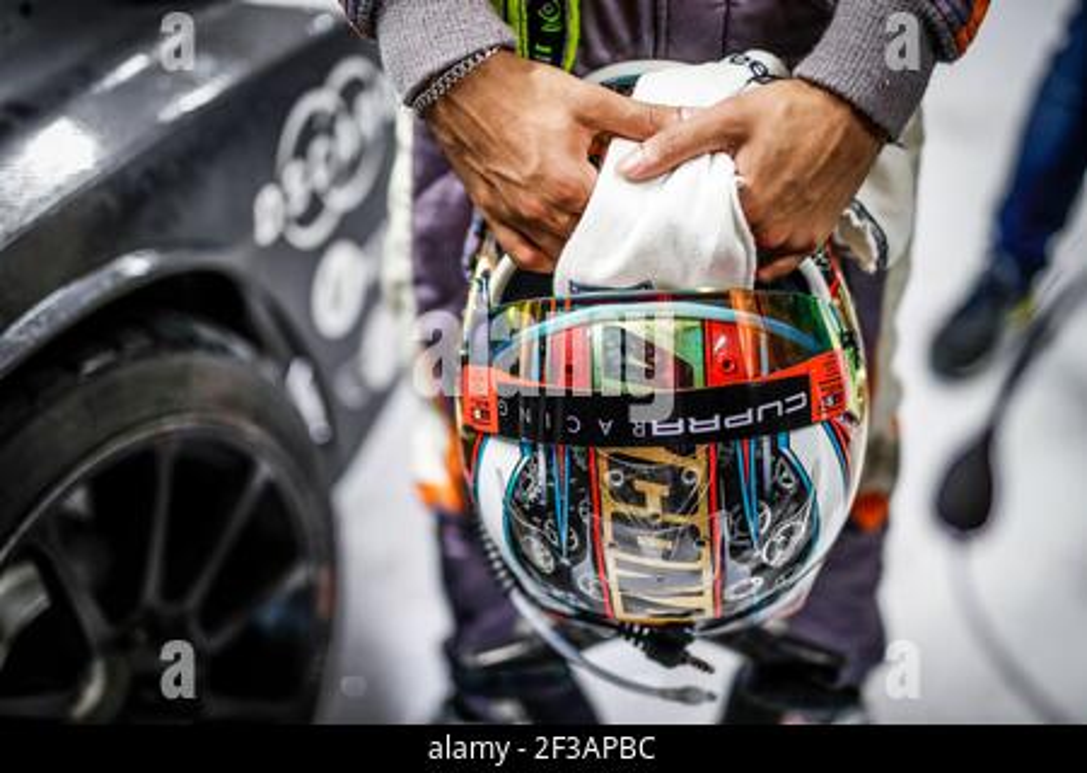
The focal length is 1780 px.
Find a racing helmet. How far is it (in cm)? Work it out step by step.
Position in the image: (660, 440)
Endpoints: (462, 426), (858, 455)
Apparent size = √((858 − 462)² + (455 − 426)²) = 397 px
Physical size ≈ 25.0 cm
Depth = focal length × physical size ÷ apparent size = 1780 × 25.0 ÷ 397 = 112.1 cm
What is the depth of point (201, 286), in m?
1.488
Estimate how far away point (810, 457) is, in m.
1.125
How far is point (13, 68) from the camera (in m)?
1.335
